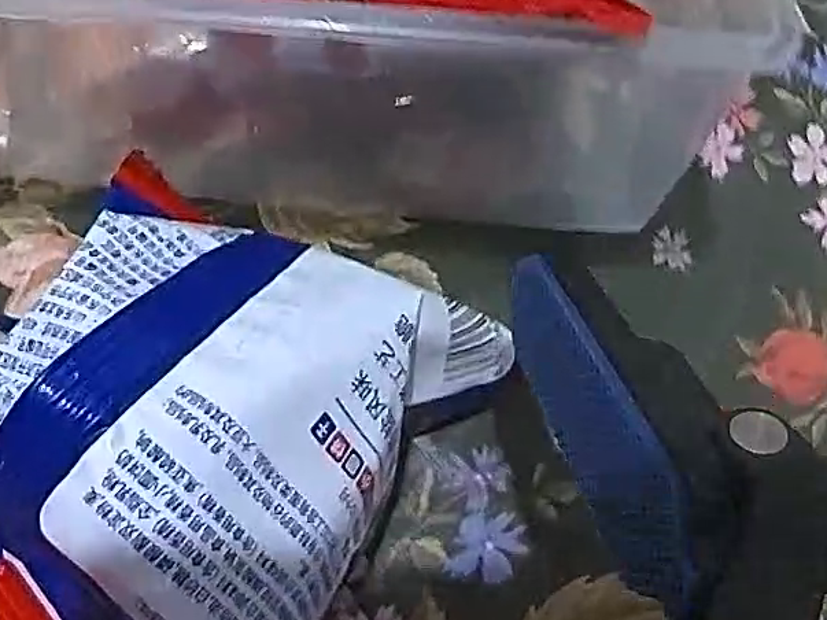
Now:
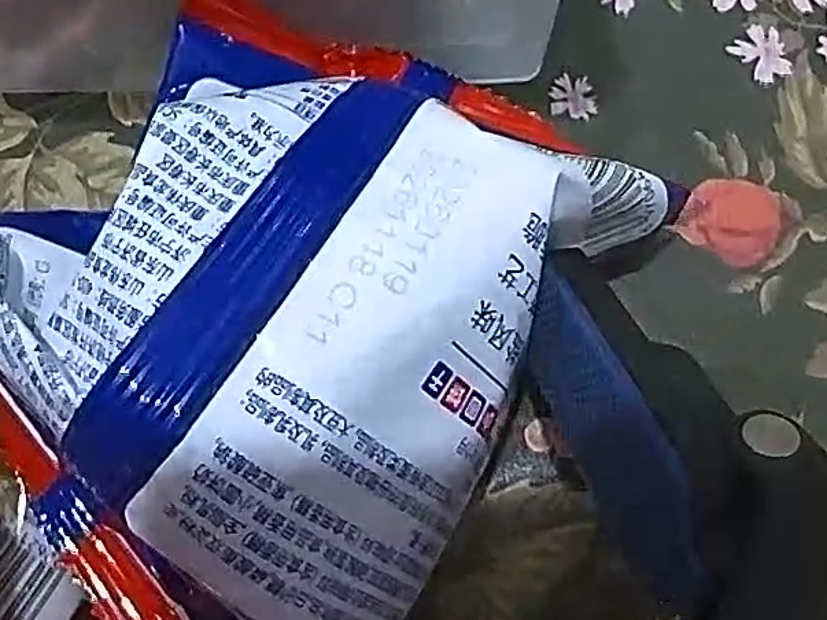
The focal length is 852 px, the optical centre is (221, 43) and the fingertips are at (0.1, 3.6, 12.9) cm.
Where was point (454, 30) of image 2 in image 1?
[576, 181]
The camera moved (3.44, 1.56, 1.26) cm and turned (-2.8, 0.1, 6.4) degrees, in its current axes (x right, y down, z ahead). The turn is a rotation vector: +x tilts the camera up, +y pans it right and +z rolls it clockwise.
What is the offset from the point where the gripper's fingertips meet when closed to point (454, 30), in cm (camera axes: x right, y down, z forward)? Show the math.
Match in image 1: (576, 181)
Lens distortion: too large to triangulate
Depth: about 14.3 cm
Right of the camera = (x - centre x) * depth / focal length = (454 - 221) * 14.3 / 852 = 3.9 cm
Down from the camera = (y - centre y) * depth / focal length = (30 - 43) * 14.3 / 852 = -0.2 cm
From the fingertips = (right, down, depth) - fingertips = (3.9, -0.2, 14.3) - (0.1, 3.6, 12.9) = (3.8, -3.8, 1.4) cm
If I closed now, would that point be between the fingertips? no
